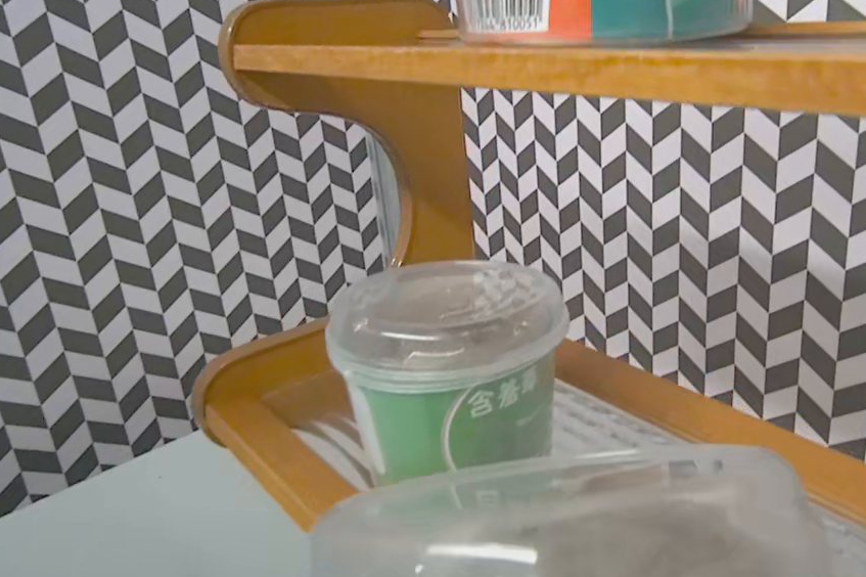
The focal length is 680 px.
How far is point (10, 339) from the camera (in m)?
0.538
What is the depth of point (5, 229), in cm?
52.3
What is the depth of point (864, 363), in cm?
44.4
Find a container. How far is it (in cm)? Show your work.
Pixel: (446, 334)
Endpoints: (348, 383), (557, 345)
Span in the image = √((557 − 348)² + (383 − 345)²) = 212 px
Physical span ≈ 6.7 cm
Depth = focal length × physical span ÷ span in the image = 680 × 6.7 ÷ 212 = 21.5 cm
